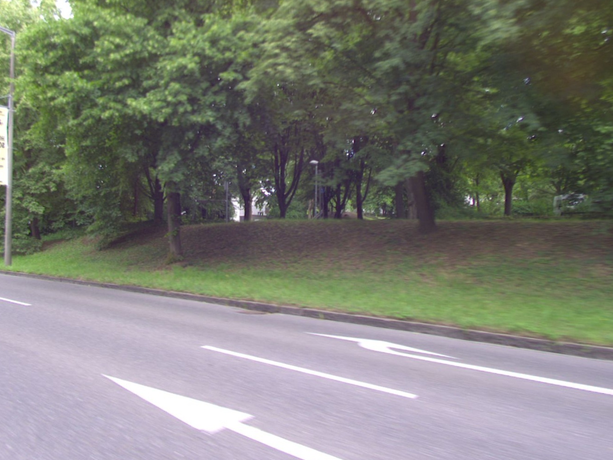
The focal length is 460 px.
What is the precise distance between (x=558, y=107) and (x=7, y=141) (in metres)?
22.5

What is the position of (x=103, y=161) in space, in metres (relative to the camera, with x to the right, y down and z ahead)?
(-8.36, -2.74, 18.34)

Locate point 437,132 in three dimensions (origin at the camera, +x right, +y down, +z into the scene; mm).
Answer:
(3070, -2251, 11287)

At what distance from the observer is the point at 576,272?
34.5 ft

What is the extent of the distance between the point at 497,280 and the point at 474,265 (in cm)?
113

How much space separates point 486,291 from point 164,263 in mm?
11999

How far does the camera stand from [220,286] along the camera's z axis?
40.3 feet

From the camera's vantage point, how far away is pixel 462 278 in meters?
11.2

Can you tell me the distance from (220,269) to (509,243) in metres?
8.58

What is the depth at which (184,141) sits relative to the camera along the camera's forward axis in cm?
1341

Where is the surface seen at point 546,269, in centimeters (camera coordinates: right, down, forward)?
(539, 88, 1104)

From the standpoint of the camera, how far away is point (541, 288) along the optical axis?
10.1 metres

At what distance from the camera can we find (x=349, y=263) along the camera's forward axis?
13.9 m

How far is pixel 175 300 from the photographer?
1156 centimetres

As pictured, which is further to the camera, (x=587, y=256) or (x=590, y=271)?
(x=587, y=256)

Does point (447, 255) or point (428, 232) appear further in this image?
point (428, 232)

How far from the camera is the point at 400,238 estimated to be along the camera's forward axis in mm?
14778

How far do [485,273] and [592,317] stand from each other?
12.3ft

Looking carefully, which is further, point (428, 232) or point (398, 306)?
point (428, 232)

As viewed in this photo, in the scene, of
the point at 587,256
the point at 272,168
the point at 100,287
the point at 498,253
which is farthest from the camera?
the point at 272,168

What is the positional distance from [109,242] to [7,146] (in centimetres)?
653

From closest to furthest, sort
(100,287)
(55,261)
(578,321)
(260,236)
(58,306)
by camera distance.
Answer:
(578,321) < (58,306) < (100,287) < (260,236) < (55,261)

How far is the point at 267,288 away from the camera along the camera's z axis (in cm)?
1161
